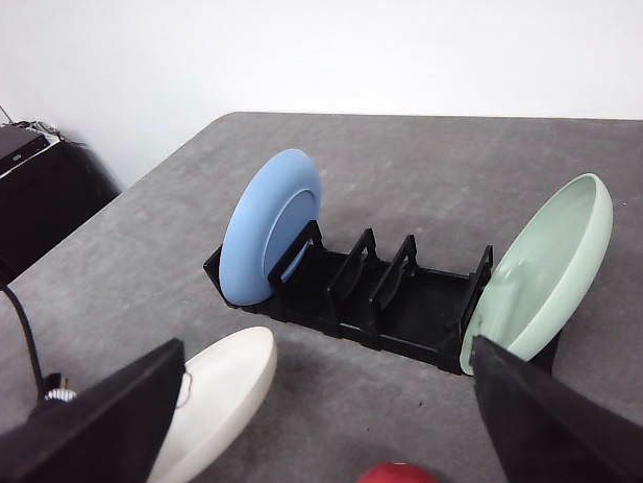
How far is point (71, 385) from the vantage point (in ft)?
2.02

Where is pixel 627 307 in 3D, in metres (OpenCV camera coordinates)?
(0.305, 0.065, 0.468)

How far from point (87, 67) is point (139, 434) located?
4.858 feet

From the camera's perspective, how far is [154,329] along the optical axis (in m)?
0.65

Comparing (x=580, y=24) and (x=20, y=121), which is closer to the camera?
(x=580, y=24)

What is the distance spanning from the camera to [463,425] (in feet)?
1.42

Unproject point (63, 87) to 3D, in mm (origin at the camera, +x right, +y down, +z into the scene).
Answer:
(-805, -481, 1486)

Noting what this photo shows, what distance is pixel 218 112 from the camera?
116.8 centimetres

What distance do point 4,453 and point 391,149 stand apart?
2.559 ft

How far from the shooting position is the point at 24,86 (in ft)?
5.32

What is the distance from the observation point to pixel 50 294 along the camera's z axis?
785mm

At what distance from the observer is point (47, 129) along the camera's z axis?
67.05 inches

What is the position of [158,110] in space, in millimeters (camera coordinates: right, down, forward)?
(-444, -359, 1297)

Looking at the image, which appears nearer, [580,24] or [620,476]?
[620,476]

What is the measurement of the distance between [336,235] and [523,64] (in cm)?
38.5

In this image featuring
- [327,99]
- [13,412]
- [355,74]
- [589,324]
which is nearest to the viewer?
[589,324]

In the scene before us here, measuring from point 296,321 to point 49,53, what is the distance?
4.228ft

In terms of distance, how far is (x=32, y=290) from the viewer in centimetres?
80.8

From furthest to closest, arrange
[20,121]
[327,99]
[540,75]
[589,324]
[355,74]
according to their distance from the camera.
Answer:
[20,121] > [327,99] > [355,74] > [540,75] > [589,324]

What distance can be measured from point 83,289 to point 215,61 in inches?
22.65

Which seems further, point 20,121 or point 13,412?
point 20,121

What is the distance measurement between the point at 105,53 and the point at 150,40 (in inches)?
8.27

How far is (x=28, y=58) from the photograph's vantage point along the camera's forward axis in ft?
4.86
